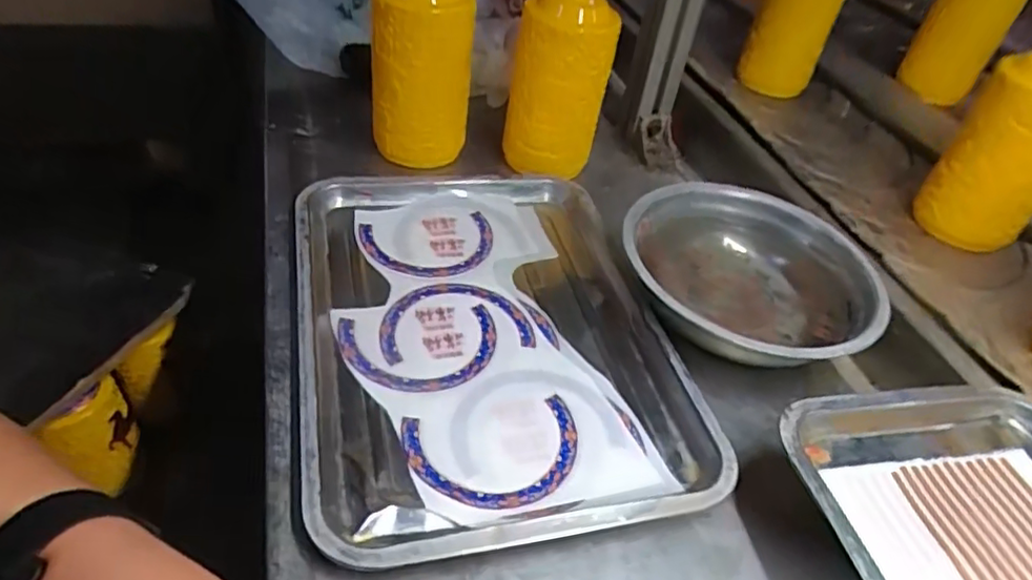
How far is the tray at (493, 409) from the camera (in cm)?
48.4
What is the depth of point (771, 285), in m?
0.50
